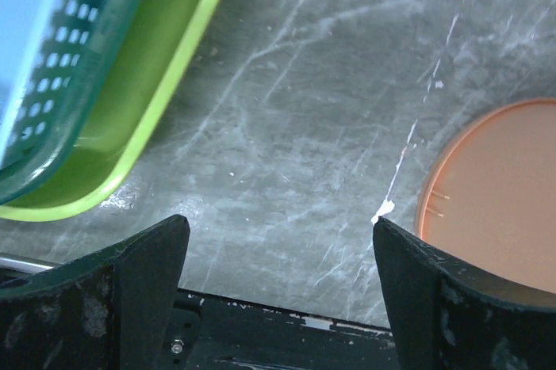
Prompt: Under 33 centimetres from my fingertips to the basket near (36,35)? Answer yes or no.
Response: yes

